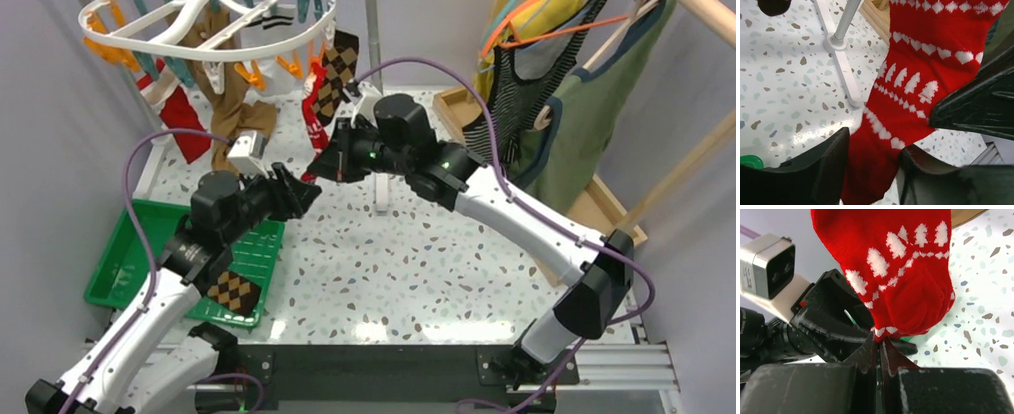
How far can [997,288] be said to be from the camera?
0.36m

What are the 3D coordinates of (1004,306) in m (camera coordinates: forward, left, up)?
(0.345, -0.258, 0.015)

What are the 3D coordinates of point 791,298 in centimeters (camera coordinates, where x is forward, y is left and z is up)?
(18.0, 9.5, 1.6)

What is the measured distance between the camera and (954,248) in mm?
436

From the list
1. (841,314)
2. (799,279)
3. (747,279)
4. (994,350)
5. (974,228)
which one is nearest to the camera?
(747,279)

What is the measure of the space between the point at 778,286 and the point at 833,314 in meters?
0.07

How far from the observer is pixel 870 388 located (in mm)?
53

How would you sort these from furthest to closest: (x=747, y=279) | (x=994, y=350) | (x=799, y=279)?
(x=994, y=350), (x=799, y=279), (x=747, y=279)

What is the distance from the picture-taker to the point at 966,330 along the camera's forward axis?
384mm

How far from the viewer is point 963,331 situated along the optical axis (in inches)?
15.34

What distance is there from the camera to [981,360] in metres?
0.36

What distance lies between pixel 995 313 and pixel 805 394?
414mm

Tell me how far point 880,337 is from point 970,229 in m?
0.44

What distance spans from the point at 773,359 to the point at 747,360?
1.17 inches

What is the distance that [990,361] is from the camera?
346 mm

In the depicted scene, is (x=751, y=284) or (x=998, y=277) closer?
(x=751, y=284)

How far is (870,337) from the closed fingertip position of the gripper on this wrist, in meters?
0.03

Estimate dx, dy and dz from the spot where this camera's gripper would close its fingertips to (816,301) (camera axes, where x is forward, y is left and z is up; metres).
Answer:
(0.033, 0.068, 0.032)

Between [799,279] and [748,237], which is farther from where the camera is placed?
[748,237]

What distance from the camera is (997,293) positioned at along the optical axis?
356mm

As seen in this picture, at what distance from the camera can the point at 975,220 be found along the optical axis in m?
0.41

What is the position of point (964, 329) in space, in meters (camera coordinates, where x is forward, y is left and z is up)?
(0.389, -0.195, -0.036)

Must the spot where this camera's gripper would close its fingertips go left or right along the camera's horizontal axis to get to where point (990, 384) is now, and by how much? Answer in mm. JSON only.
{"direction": "right", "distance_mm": 22}

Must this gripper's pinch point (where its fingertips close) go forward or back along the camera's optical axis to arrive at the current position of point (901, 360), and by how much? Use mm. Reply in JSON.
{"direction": "back", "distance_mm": 66}

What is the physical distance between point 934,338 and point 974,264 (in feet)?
0.66

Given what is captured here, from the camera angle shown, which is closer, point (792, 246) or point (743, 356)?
point (792, 246)

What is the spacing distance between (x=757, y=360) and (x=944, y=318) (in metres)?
0.39
